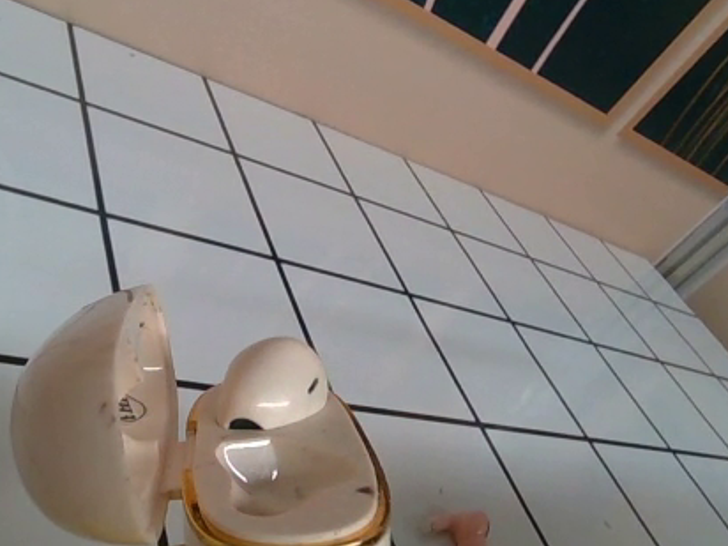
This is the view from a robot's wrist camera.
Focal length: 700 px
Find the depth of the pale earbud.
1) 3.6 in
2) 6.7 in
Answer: 1)
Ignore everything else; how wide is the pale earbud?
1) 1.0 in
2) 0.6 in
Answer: 2)
